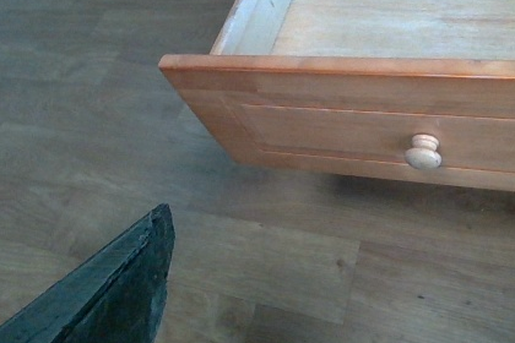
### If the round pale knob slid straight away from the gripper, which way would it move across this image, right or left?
right

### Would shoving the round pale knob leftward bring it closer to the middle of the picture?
yes

